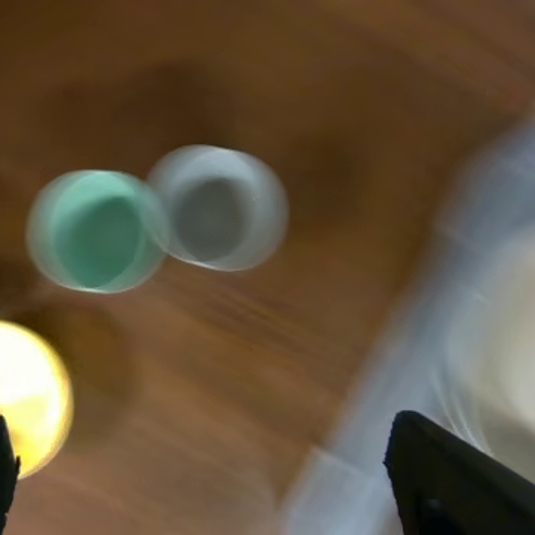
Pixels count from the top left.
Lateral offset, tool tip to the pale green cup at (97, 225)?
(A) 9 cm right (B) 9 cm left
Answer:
B
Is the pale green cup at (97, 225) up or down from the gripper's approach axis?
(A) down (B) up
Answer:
A
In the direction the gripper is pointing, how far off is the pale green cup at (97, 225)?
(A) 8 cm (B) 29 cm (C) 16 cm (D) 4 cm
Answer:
B
